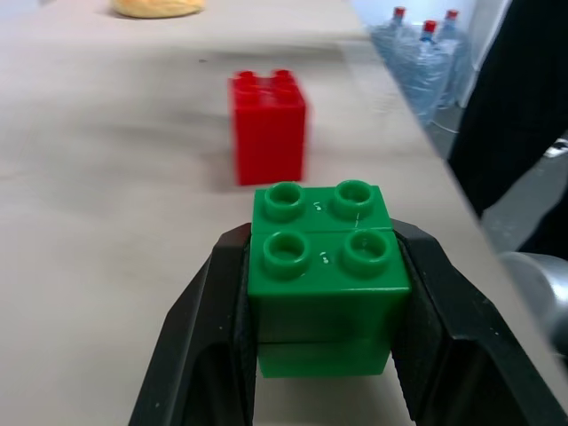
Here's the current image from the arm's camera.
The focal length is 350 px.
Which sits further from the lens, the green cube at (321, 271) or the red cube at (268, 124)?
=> the red cube
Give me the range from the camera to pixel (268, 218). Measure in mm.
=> 83 mm
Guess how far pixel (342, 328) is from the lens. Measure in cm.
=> 7.4 cm
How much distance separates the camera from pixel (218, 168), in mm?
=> 162 mm
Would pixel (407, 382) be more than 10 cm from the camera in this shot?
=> no
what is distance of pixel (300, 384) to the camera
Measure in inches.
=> 3.1 in
